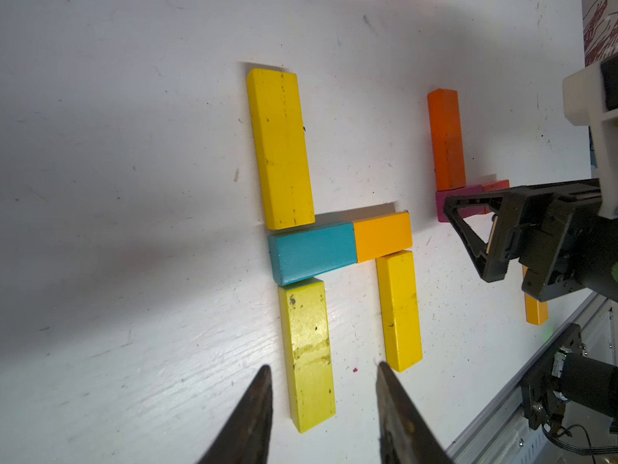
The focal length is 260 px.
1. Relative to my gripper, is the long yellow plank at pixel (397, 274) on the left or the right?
right
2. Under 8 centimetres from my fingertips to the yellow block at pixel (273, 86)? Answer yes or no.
no
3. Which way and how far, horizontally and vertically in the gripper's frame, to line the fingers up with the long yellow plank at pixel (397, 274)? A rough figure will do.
right 6 centimetres, then down 4 centimetres
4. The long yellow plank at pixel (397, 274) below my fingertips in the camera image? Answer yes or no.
no
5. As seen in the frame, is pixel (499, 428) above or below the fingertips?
below
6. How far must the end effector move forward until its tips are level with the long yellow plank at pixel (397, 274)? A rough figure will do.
about 11 centimetres
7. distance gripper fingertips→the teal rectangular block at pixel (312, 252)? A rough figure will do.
about 8 centimetres
